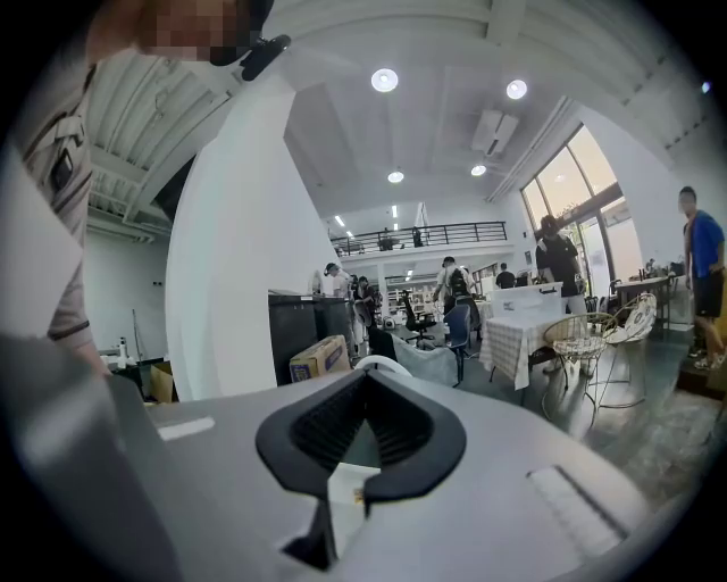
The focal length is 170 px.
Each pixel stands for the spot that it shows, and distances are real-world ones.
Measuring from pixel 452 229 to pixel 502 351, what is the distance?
5.802m

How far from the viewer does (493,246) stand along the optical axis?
530.9 centimetres

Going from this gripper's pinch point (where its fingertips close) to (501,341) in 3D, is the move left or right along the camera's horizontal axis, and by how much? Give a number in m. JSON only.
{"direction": "right", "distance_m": 1.160}

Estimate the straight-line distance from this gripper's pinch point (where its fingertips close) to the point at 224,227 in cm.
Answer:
57.6

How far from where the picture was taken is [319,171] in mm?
5217

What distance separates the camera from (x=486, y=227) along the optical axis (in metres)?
5.600

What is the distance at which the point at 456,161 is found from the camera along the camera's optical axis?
464.1 centimetres

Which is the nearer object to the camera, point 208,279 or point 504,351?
point 208,279

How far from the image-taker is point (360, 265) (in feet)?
20.233

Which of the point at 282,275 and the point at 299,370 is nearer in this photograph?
the point at 299,370

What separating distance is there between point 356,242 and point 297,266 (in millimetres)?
4266

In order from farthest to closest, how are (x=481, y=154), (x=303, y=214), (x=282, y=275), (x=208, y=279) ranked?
1. (x=481, y=154)
2. (x=303, y=214)
3. (x=282, y=275)
4. (x=208, y=279)

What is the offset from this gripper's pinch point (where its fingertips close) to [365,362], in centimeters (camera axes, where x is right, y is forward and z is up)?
(0.2, 24.5, -10.8)

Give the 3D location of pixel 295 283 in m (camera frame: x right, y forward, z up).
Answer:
(-1.049, 2.406, 0.052)

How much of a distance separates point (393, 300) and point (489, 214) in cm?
514.1

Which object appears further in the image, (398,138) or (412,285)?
(412,285)

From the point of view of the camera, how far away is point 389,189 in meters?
6.109

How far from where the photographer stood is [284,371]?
0.809 meters

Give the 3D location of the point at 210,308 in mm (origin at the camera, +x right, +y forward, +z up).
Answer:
(-418, 363, -57)

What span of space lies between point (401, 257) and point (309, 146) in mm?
4771

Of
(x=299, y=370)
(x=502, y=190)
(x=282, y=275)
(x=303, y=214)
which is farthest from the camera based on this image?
(x=502, y=190)

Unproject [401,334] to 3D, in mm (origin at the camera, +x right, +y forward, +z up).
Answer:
(922, 4518, -1292)

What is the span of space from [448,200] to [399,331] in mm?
5359

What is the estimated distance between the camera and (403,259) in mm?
5951

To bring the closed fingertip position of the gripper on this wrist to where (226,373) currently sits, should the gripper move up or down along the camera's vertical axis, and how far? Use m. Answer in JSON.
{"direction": "down", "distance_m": 0.193}

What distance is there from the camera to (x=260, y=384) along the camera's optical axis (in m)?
0.492

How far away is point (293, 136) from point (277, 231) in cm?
427.7
